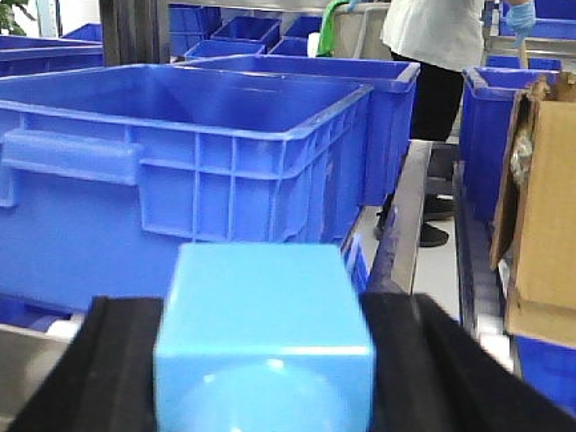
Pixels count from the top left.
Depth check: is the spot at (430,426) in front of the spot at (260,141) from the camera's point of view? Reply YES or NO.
YES
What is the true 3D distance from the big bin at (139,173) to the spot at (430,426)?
39.2 centimeters
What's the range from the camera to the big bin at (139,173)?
45.5 centimeters
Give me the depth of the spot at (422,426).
8.7 centimeters
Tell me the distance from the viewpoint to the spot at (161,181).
46.4 centimeters
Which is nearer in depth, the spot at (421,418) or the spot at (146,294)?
The spot at (421,418)
